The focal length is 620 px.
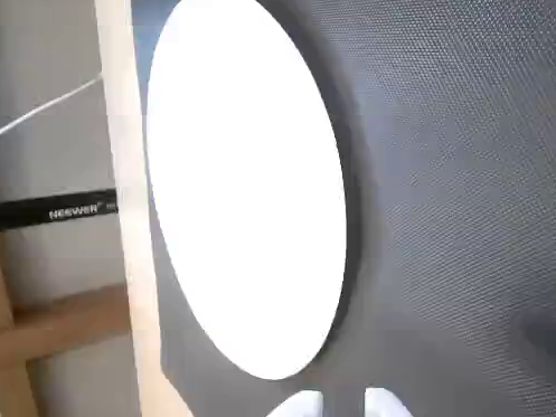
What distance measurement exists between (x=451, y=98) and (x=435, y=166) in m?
0.018

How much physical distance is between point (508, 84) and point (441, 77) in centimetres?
1.9

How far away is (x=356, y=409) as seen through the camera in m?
0.200

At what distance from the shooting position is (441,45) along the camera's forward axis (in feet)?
0.458

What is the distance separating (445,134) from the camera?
146 mm

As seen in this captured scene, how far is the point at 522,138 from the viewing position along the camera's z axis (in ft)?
0.421

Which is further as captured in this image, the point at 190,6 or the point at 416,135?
the point at 190,6

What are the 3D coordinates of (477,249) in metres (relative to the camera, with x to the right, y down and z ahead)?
(0.049, 0.010, 0.146)

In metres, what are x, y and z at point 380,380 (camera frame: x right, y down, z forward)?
(0.032, 0.055, 0.187)

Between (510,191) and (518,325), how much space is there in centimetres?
3.4

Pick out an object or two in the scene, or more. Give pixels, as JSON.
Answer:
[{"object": "dish", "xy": [244, 177]}]

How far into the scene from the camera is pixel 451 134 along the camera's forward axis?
0.474 ft

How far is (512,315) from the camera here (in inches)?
5.57

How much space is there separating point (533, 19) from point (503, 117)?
0.98 inches

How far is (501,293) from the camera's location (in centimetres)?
14.3

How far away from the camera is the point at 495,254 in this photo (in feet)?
0.466

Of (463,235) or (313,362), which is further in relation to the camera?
(313,362)
